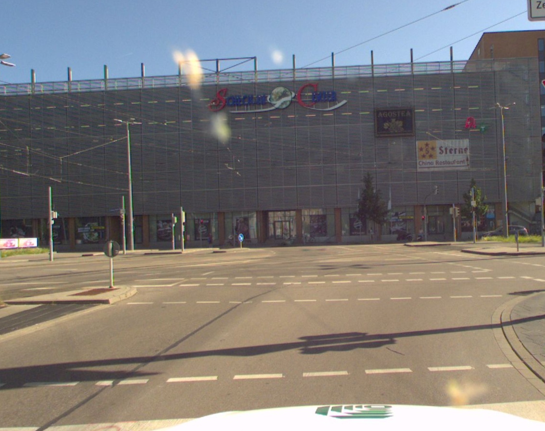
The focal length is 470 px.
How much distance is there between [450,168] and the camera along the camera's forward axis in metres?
59.1

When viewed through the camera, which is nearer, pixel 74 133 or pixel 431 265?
pixel 431 265

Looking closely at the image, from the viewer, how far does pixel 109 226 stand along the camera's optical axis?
69620mm

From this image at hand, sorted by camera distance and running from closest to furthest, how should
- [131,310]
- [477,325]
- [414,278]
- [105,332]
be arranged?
[477,325], [105,332], [131,310], [414,278]

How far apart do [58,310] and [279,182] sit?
55.1 m

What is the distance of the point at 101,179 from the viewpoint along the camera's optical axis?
69.9 metres

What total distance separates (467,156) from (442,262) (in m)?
46.0

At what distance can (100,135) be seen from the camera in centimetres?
6972

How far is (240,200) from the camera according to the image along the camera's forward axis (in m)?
65.2

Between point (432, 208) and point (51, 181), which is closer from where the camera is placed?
point (432, 208)

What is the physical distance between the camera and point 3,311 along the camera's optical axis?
389 inches

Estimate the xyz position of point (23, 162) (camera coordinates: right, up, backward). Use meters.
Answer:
(-33.79, 7.19, -72.07)

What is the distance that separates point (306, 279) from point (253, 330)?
21.6 ft

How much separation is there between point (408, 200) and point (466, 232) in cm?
878

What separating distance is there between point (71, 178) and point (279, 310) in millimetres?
67734

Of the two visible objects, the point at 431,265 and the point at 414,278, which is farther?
the point at 431,265

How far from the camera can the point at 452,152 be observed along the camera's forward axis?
59.0 metres

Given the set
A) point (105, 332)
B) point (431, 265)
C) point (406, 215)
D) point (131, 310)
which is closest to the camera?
point (105, 332)

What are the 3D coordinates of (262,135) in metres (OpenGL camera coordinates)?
(-0.88, 10.61, -64.82)

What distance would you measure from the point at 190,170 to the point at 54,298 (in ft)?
186

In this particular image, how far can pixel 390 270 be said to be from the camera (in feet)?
51.0

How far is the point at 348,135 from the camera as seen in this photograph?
62.2m

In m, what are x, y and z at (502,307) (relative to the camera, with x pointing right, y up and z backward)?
(4.39, -1.73, -8.28)
